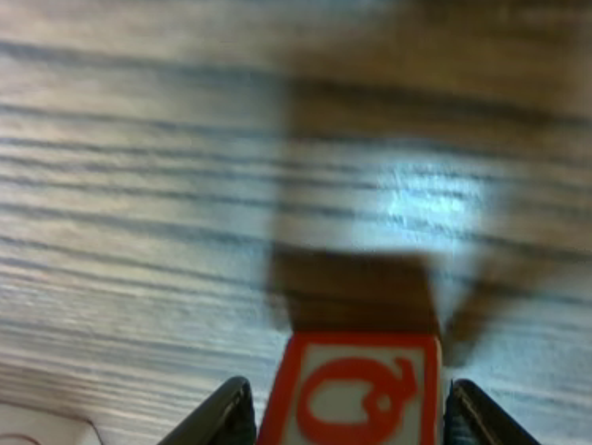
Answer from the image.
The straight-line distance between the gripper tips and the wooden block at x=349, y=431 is 1.2 cm.
